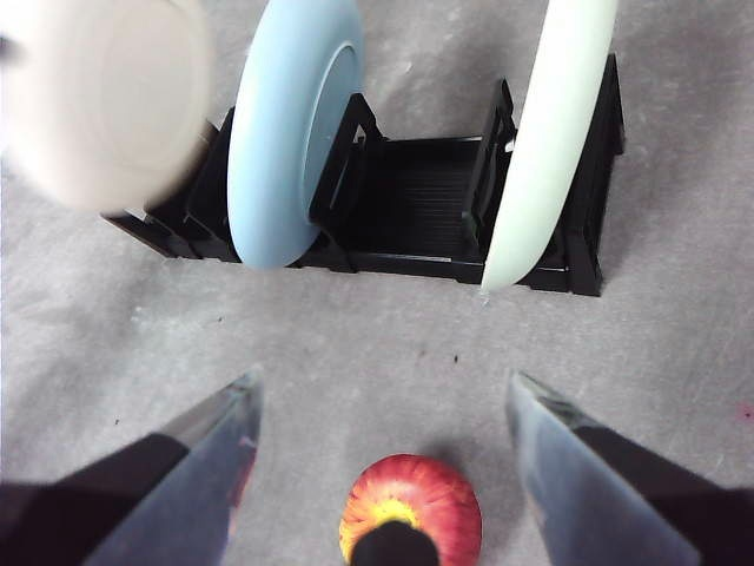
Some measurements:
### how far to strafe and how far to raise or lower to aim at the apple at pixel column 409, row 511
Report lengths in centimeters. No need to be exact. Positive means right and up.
(1, -13)

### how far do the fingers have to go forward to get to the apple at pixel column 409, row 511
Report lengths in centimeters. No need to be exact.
9

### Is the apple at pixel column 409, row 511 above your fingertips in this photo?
no

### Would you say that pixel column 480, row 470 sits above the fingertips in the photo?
no

